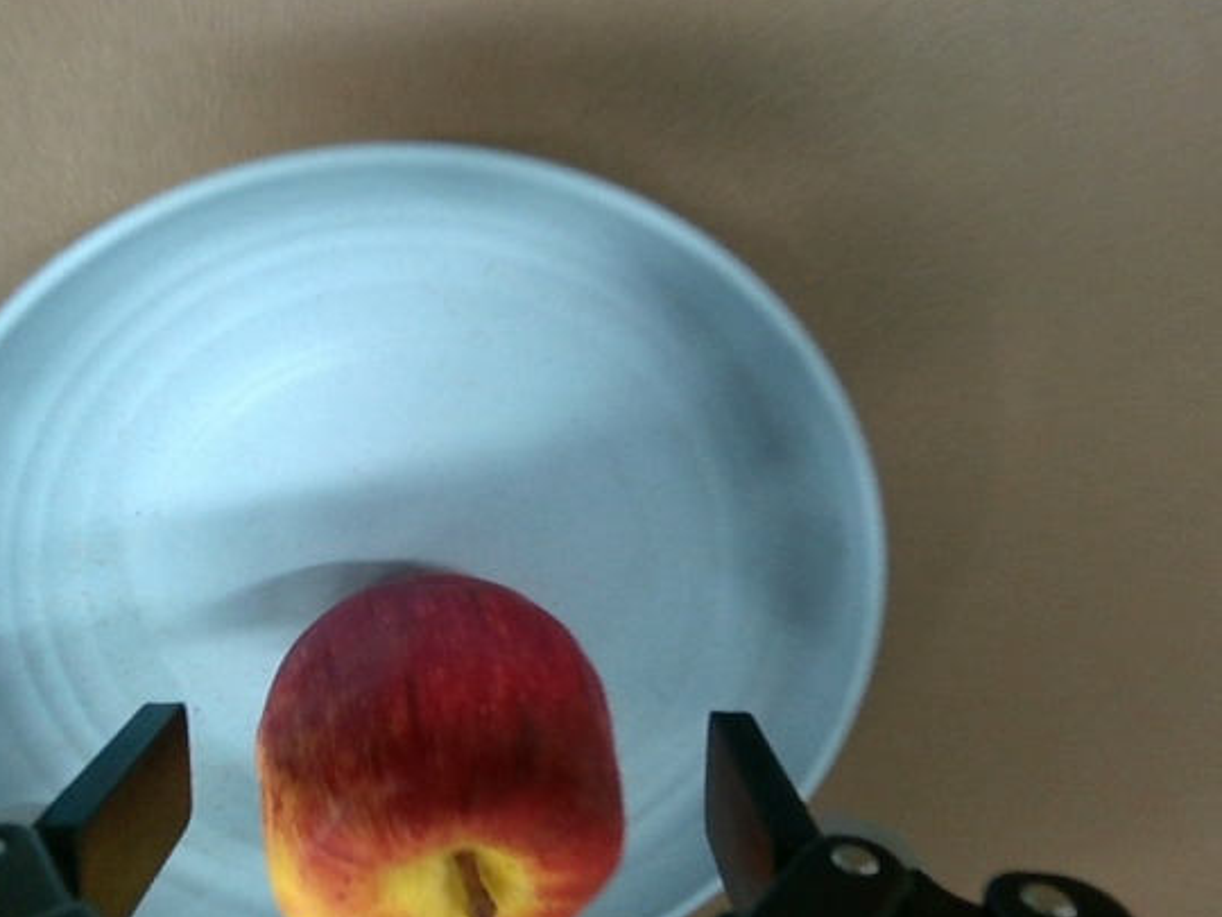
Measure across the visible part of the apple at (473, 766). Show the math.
Actual span ~ 6.3 cm
Opposite edges: (264, 790), (614, 751)
Apparent span = sqrt((614 - 264)**2 + (790 - 751)**2) = 352 px
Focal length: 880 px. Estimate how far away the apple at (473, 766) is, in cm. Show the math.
Depth = focal length * actual span / apparent span = 880 * 6.3 / 352 = 15.8 cm
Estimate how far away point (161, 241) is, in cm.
15.7
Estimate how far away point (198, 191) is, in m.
0.149
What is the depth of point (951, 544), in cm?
21.4
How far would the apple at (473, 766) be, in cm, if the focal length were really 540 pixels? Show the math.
Depth = focal length * actual span / apparent span = 540 * 6.3 / 352 = 9.7 cm
